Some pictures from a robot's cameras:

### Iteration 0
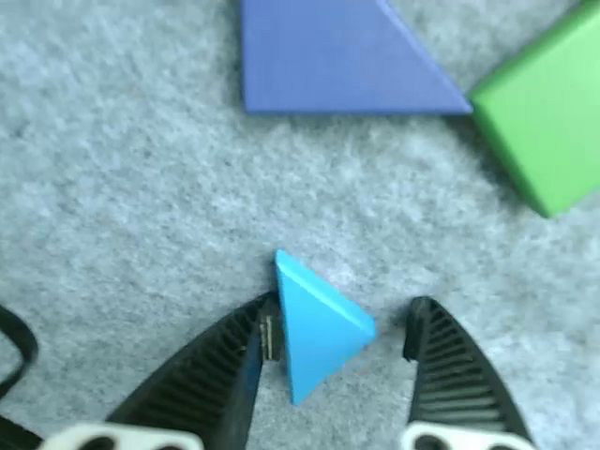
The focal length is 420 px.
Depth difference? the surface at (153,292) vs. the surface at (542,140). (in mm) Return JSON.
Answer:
{"answer_mm": 29}
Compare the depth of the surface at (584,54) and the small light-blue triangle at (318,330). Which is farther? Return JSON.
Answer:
{"answer": "small light-blue triangle at (318,330)"}
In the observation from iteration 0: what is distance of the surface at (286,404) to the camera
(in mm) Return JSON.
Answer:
{"answer_mm": 130}

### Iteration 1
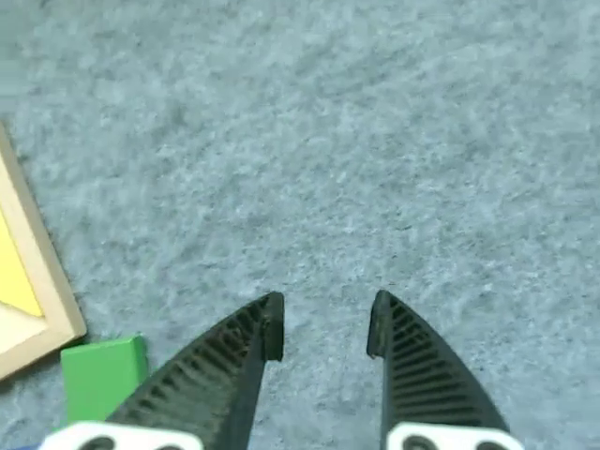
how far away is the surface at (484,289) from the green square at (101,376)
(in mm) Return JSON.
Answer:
{"answer_mm": 156}
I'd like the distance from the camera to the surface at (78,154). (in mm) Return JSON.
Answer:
{"answer_mm": 188}
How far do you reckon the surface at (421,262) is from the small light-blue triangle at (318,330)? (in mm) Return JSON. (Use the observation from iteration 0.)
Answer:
{"answer_mm": 31}

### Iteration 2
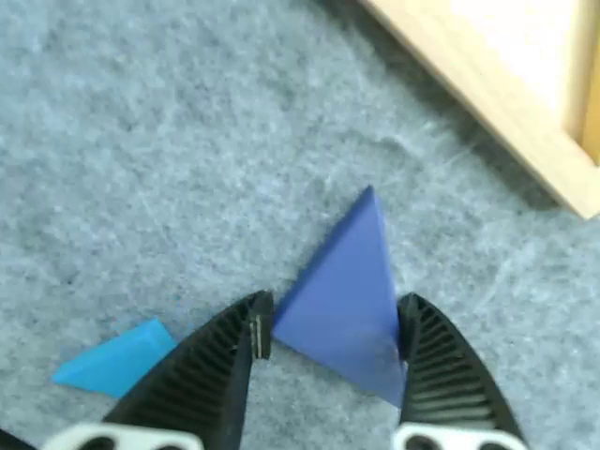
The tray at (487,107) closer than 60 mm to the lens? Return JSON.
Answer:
{"answer": false}
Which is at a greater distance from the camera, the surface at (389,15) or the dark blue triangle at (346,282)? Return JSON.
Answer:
{"answer": "dark blue triangle at (346,282)"}

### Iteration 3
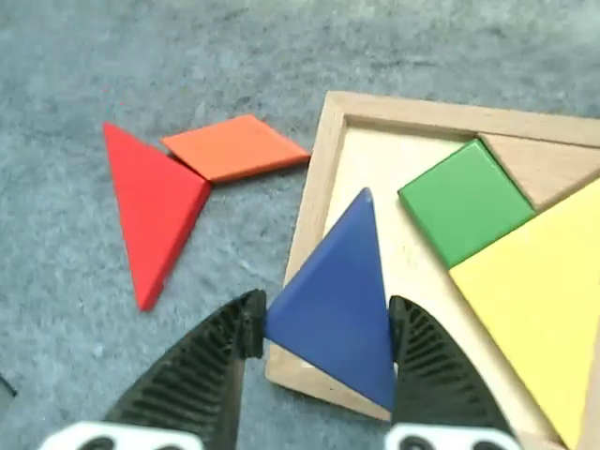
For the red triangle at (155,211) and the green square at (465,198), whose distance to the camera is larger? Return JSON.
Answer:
{"answer": "red triangle"}

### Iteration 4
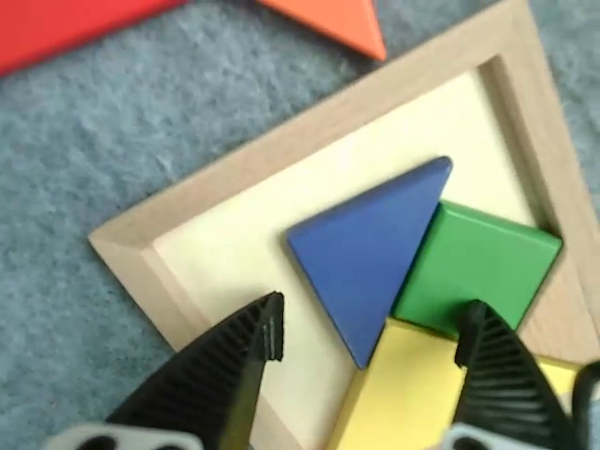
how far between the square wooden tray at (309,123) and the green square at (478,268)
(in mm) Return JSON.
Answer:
{"answer_mm": 59}

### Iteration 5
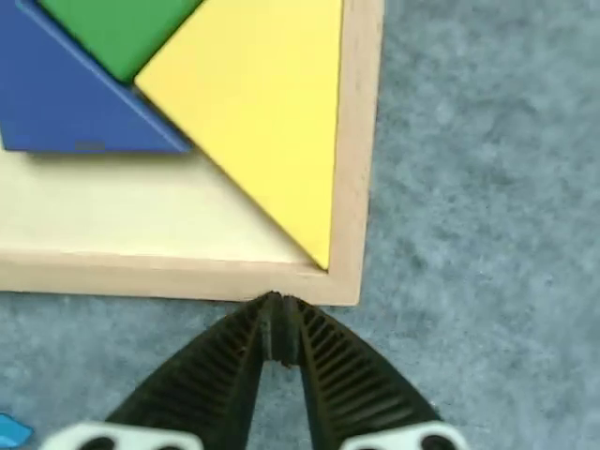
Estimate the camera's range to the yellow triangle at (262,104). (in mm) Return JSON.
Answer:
{"answer_mm": 103}
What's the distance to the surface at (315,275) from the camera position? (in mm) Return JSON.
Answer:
{"answer_mm": 119}
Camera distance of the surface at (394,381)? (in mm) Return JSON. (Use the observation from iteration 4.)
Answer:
{"answer_mm": 125}
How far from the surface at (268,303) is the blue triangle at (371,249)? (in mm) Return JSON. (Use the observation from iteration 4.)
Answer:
{"answer_mm": 31}
